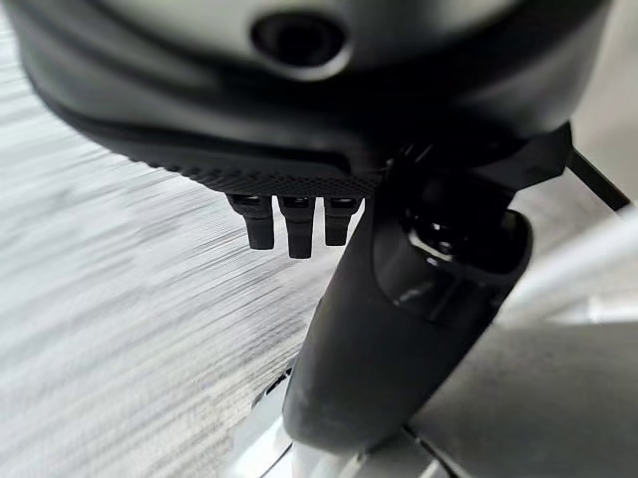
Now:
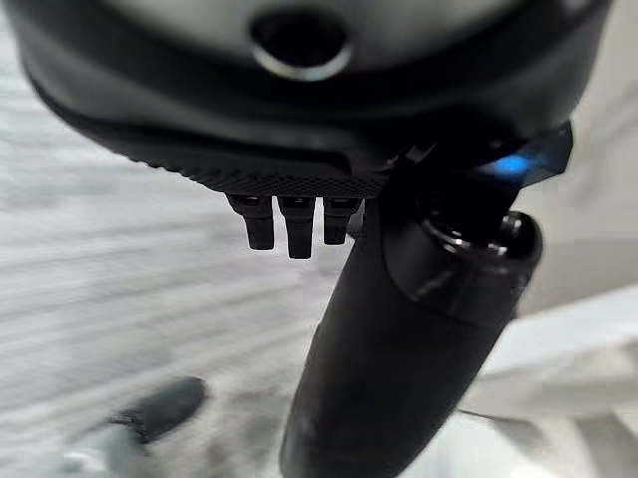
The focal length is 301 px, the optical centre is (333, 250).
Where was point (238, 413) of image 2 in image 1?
hidden
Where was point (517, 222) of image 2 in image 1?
on the gripper
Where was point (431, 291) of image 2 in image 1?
on the gripper
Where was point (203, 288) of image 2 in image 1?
[310, 265]
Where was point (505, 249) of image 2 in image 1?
on the gripper
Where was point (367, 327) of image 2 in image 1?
on the gripper
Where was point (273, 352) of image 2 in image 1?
hidden
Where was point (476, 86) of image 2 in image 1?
on the gripper
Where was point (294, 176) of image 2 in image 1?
on the gripper
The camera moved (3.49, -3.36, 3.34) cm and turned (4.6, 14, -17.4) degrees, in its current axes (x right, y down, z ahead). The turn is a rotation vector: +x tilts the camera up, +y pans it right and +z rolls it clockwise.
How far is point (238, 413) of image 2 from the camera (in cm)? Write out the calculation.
Same point in image 1: hidden, so can't triangulate
Estimated depth ~ 57.0 cm
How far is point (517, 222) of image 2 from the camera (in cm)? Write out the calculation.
Same point in image 1: it moves with the camera, so can't triangulate
Estimated depth ~ 6.2 cm
